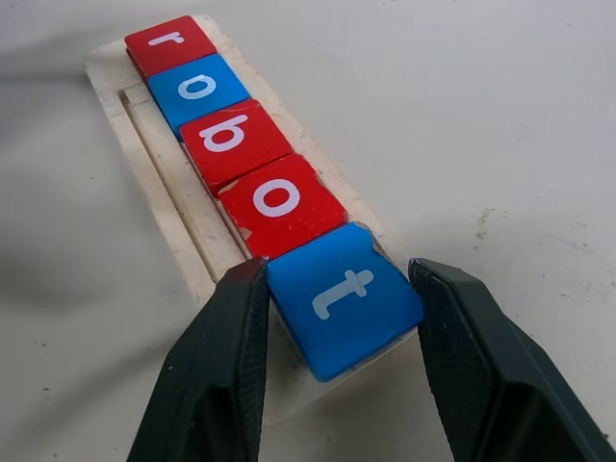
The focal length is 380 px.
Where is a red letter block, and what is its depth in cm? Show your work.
Pixel: (279, 206)
Opposite edges: (238, 228), (321, 186)
Span in the image = √((321 - 238)² + (228 - 186)²) = 93 px
Physical span ≈ 2.9 cm
Distance from the camera = focal length × physical span / span in the image = 380 × 2.9 / 93 = 11.8 cm
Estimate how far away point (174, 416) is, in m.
0.055
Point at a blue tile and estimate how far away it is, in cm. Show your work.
Pixel: (345, 300)
Opposite edges: (313, 241), (375, 352)
Span in the image = √((375 - 313)² + (352 - 241)²) = 127 px
Physical span ≈ 3.1 cm
Distance from the camera = focal length × physical span / span in the image = 380 × 3.1 / 127 = 9.3 cm
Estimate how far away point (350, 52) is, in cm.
17.1
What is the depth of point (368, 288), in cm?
9.1
